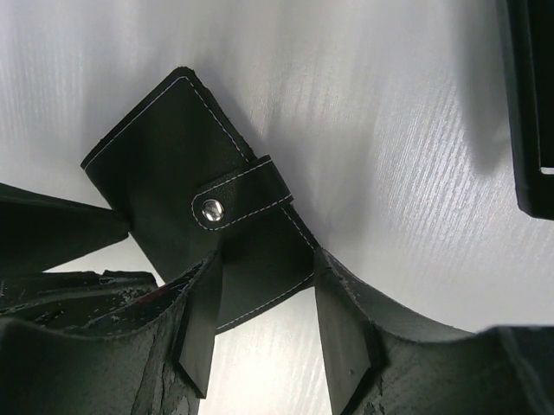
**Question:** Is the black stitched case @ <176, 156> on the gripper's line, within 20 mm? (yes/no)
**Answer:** no

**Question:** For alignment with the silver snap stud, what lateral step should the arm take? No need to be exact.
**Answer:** left by 24 mm

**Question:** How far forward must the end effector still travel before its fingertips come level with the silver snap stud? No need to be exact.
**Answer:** 14 mm

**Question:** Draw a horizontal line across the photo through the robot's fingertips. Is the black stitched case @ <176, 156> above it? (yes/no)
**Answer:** yes

